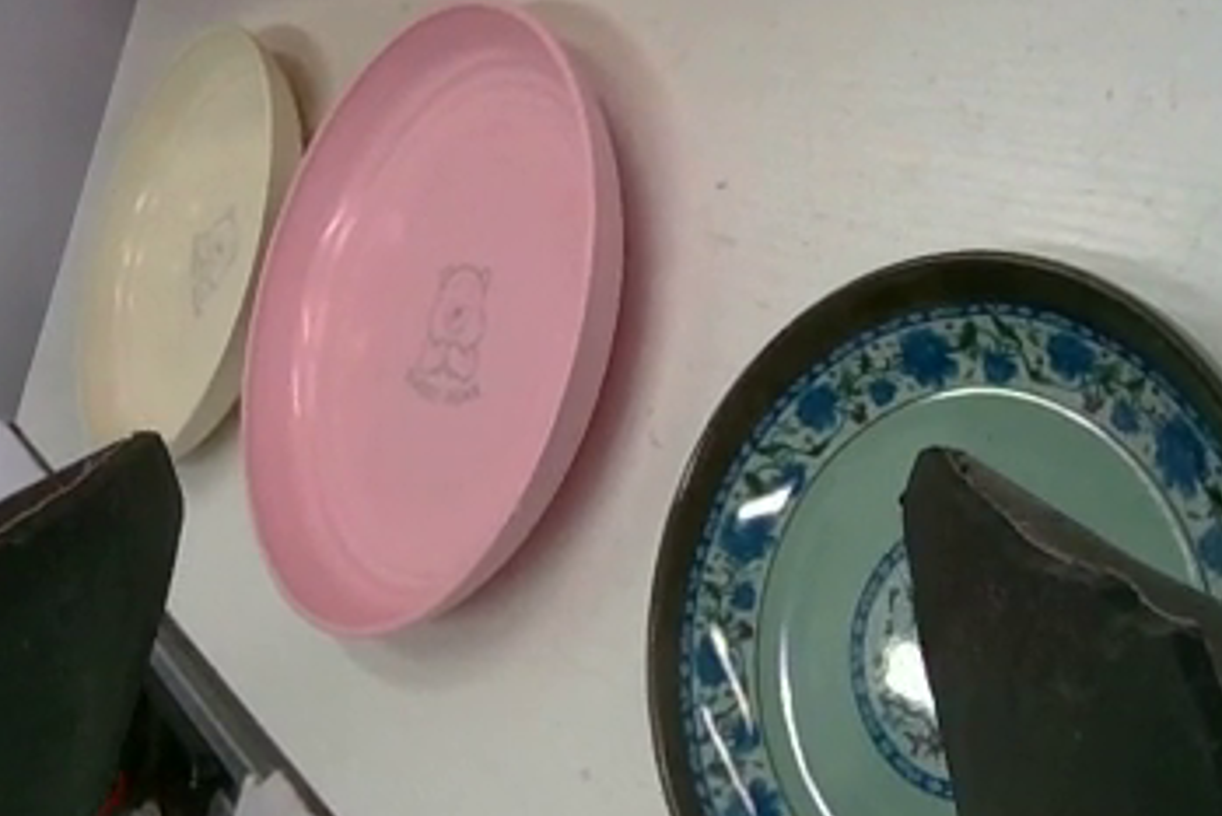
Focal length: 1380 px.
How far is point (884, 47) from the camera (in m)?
0.322
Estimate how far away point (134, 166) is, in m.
0.675
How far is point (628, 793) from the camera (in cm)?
33.7
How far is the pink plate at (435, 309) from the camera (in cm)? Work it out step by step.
True span ~ 19.4 cm
Opposite edges: (357, 630), (512, 8)
Apparent span = sqrt((512 - 357)**2 + (630 - 8)**2) = 641 px
Distance = focal length * true span / apparent span = 1380 * 19.4 / 641 = 41.8 cm
